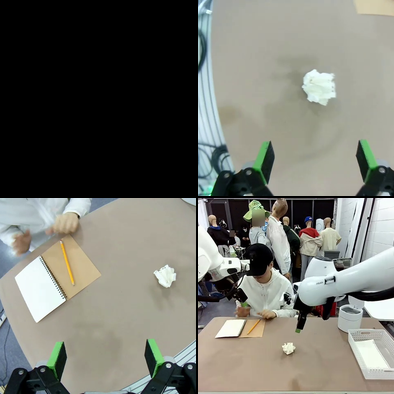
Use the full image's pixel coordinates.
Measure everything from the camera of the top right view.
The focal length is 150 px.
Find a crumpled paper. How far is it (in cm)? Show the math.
Pixel: (318, 87)
Opposite edges: (303, 83), (335, 91)
Apparent size = √((335 - 303)² + (91 - 83)²) = 33 px
Actual size ≈ 6.7 cm
Depth = focal length × actual size / apparent size = 150 × 6.7 / 33 = 30.5 cm
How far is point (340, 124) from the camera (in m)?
0.335
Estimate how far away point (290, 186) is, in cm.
33.7
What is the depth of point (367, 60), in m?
0.327
